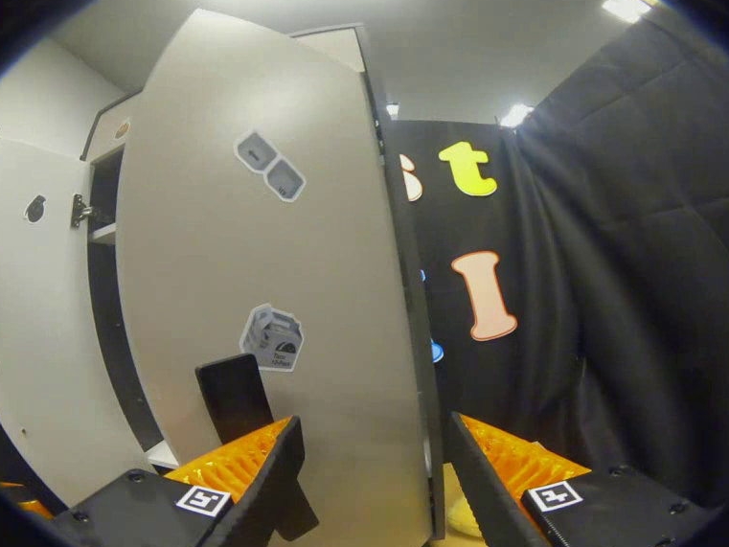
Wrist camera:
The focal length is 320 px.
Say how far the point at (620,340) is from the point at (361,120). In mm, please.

917 millimeters or so.

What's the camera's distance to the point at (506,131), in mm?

The depth is 1129 millimeters.

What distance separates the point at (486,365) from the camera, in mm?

It's 859 millimeters away.

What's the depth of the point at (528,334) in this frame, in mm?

The depth is 898 millimeters.

